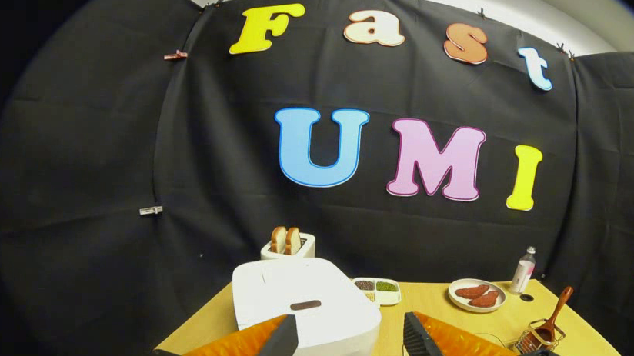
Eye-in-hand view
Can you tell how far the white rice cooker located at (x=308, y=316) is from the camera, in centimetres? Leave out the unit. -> 30.4
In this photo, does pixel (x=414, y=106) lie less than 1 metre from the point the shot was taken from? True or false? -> True.
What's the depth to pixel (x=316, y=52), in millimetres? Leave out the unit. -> 839
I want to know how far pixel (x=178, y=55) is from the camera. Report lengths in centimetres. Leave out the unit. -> 83.1
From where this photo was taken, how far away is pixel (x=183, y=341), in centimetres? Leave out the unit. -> 37.6
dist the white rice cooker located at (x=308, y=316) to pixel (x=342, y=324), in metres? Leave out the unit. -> 0.052
